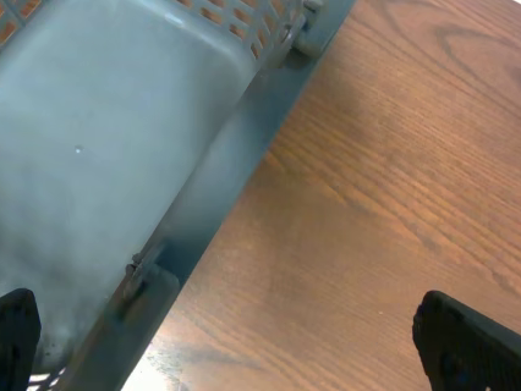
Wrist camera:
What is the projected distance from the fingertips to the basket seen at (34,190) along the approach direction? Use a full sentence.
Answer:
The fingertips would come level with the basket seen at (34,190) after a forward move of 10.7 inches.
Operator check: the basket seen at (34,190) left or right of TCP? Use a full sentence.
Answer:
Horizontally, the basket seen at (34,190) is offset from the gripper to the left.
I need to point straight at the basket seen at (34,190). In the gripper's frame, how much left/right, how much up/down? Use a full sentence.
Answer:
The sideways and vertical offset from the gripper's axis to the basket seen at (34,190) is 7.4 inches left and 4.6 inches down.
